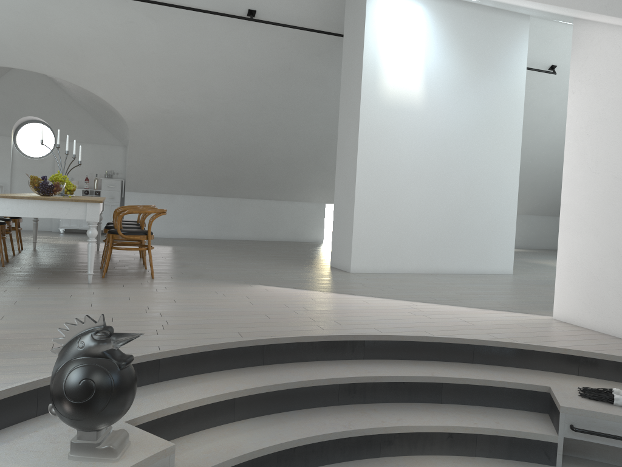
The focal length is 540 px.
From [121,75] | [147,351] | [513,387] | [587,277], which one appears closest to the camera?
[147,351]

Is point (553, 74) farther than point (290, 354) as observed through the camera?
Yes

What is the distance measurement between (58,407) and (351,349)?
2064 mm

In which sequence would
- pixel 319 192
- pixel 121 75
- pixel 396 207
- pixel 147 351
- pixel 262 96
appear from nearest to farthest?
pixel 147 351 → pixel 396 207 → pixel 121 75 → pixel 262 96 → pixel 319 192

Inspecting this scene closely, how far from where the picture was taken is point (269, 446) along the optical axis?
271 cm

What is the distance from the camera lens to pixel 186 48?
27.1 feet

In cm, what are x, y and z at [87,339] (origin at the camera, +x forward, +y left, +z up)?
(213, 88, -48)

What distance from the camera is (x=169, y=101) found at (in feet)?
29.9

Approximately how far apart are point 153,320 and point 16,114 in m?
8.50

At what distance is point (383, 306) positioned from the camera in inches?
189

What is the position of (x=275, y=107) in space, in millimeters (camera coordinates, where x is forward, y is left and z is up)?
(9609, 634, 1961)

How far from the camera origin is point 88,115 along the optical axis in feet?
35.3

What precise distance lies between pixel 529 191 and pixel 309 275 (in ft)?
29.1

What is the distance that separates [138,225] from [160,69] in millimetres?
3139

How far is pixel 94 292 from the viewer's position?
15.4 ft

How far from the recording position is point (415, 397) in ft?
11.2

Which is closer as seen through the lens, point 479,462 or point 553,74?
point 479,462

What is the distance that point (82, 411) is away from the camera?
2.03 m

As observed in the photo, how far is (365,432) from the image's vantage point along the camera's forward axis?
118 inches

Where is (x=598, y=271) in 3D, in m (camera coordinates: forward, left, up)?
(4.29, -2.29, -0.43)

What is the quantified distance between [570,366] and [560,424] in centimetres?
72

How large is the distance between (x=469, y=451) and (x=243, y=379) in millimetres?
1369

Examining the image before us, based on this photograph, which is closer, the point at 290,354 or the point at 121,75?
the point at 290,354
